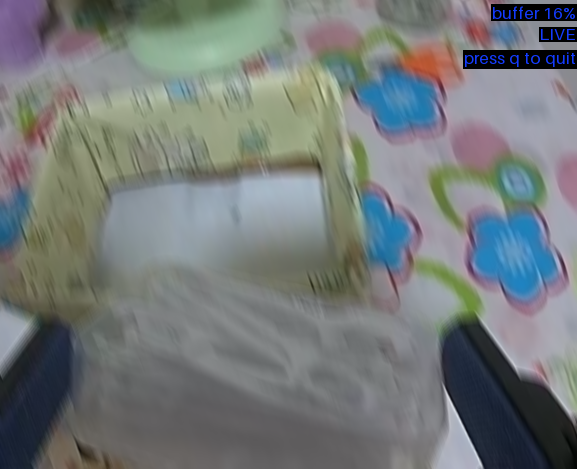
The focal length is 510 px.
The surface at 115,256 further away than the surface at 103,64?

No

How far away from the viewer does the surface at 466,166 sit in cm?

About 39.6 cm

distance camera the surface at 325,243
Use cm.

About 36.2 cm

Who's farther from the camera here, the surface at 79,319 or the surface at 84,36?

The surface at 84,36

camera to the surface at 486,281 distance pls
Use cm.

About 34.4 cm

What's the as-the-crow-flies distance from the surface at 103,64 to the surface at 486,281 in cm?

About 42.5 cm

